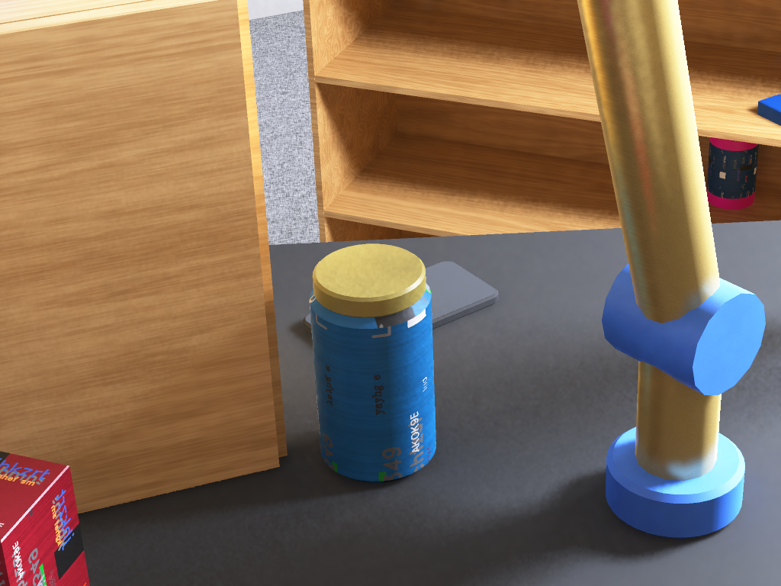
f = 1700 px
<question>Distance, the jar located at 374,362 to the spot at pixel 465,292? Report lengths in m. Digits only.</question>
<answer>0.263</answer>
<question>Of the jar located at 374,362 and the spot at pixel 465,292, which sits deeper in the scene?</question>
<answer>spot at pixel 465,292</answer>
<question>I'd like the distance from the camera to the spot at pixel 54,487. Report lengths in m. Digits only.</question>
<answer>0.872</answer>
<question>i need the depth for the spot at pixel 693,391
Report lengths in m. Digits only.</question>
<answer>1.042</answer>
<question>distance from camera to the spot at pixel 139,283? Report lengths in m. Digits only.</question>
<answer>1.056</answer>
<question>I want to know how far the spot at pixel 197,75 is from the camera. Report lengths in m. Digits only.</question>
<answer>1.001</answer>
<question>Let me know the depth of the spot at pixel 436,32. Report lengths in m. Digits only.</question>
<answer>2.188</answer>
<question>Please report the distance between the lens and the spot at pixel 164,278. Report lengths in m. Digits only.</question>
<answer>1.059</answer>
